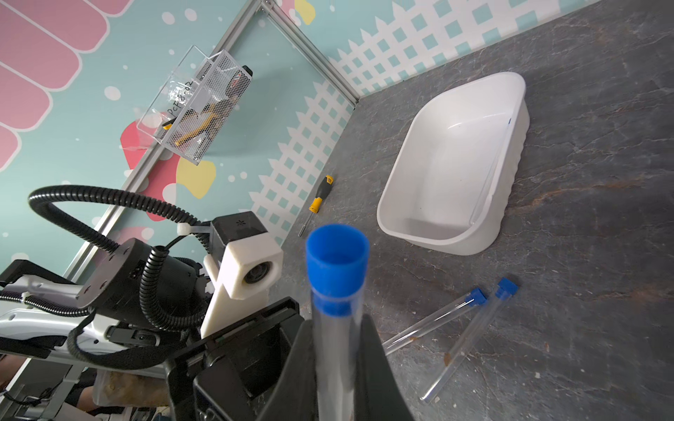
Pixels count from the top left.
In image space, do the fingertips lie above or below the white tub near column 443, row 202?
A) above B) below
B
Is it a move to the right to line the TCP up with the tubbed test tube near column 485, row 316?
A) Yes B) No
A
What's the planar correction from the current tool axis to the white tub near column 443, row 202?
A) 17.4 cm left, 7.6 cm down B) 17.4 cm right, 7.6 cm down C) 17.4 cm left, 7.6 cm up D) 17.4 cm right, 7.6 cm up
B
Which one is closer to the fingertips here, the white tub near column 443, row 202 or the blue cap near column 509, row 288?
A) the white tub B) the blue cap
B
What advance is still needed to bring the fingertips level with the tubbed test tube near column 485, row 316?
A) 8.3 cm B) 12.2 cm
B
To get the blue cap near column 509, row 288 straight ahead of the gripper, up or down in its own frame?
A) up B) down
B
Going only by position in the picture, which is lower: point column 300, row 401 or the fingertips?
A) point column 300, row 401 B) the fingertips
A
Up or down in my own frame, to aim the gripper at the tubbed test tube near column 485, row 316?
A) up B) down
B
